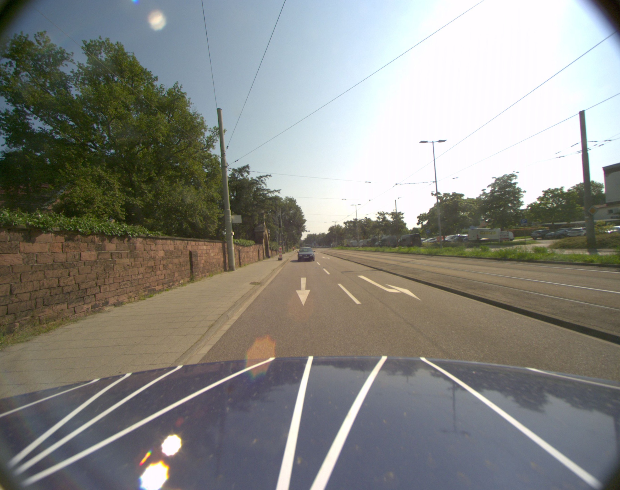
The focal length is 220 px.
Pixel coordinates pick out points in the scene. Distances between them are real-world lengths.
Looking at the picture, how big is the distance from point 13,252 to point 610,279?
590 inches

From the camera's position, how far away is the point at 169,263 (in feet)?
26.9

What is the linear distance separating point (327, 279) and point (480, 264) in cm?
882

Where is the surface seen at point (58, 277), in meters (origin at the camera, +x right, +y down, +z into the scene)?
(-5.20, 0.63, 4.49)

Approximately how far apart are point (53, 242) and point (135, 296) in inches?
102

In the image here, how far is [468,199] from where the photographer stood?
62.4 meters

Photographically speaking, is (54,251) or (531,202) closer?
(54,251)

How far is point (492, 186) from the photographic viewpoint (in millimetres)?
31005

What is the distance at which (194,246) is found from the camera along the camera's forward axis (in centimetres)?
1018

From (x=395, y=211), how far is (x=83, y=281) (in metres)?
58.1

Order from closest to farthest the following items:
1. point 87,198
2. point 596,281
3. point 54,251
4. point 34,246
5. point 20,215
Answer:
point 34,246 < point 54,251 < point 596,281 < point 87,198 < point 20,215

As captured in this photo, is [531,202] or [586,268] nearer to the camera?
[586,268]

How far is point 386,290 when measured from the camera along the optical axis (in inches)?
306

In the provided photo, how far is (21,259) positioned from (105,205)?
1256 centimetres

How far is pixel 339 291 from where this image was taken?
25.8 ft

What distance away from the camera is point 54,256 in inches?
174

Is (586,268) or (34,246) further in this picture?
(586,268)

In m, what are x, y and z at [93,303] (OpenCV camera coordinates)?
(-5.18, 1.34, 5.19)

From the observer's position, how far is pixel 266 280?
1034 cm

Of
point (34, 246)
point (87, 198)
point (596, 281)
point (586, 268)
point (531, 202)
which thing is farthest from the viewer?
point (531, 202)

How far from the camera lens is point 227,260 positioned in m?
14.0

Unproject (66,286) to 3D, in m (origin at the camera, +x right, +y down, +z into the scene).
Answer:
(-5.20, 0.84, 4.63)

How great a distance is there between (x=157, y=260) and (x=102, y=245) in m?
2.08
